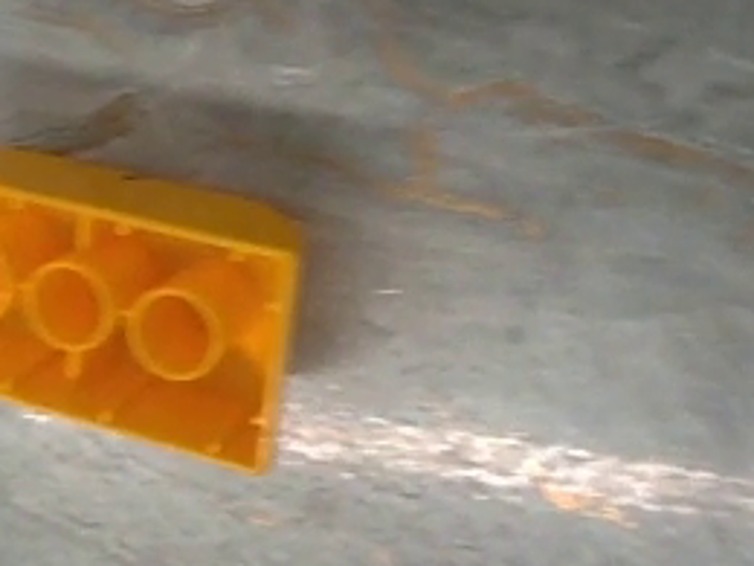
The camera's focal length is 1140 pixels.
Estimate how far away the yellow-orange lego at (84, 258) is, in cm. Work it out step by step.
Actual size ≈ 3.5 cm
Opposite edges: (50, 410), (105, 167)
Size in pixels = √((105 − 50)² + (410 − 167)²) = 249 px
Depth = focal length × actual size ÷ size in pixels = 1140 × 3.5 ÷ 249 = 16.0 cm
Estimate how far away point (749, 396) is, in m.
0.148
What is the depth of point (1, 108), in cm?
17.7
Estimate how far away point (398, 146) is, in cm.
15.7
